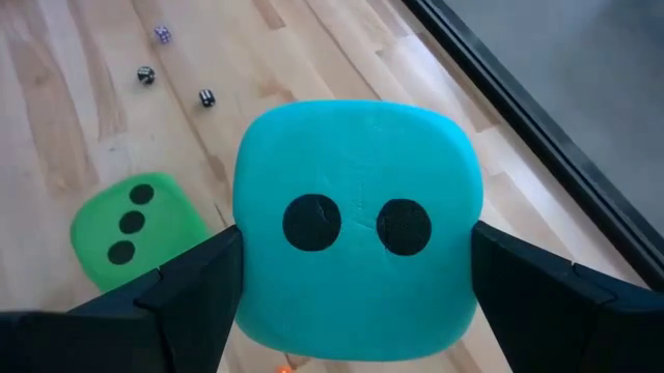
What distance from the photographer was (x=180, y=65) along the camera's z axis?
0.40 metres

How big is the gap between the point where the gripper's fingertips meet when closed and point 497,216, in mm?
311

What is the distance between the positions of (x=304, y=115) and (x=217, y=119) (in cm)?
29.9

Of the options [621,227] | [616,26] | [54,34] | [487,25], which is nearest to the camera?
[621,227]

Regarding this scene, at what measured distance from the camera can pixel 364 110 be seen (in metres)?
0.10

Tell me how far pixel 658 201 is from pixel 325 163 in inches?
81.50

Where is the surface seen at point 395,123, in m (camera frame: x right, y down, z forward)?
(0.020, -0.019, 0.104)

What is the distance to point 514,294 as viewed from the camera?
80 millimetres

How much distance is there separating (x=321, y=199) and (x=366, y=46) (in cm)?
40.4

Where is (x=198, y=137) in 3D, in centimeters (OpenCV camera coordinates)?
(-14.0, -5.1, 36.1)

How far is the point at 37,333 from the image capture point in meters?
0.04

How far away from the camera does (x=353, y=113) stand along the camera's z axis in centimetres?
10.3

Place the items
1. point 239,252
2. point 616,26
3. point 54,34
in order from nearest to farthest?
point 239,252 < point 54,34 < point 616,26

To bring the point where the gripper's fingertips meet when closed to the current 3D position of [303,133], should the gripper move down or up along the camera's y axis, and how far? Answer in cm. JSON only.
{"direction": "up", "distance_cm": 3.4}

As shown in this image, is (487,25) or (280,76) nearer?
(280,76)

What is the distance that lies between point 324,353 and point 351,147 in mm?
63

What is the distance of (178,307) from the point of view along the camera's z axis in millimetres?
65

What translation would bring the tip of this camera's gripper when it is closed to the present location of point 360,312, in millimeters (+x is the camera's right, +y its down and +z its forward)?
(-2, 19, -10)

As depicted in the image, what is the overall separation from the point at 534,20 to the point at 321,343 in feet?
6.75

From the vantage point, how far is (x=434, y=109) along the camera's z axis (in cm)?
42.1

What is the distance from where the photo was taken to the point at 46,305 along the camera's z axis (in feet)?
0.90

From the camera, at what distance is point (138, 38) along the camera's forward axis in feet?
1.34

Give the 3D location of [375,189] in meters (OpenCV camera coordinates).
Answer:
(0.013, 0.001, 0.101)

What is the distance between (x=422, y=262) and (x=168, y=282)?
0.223 ft

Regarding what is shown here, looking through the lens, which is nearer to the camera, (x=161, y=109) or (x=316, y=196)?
(x=316, y=196)

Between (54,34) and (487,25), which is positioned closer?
(54,34)

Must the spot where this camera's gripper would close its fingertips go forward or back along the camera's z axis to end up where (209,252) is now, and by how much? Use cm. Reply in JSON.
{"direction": "back", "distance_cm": 2.6}
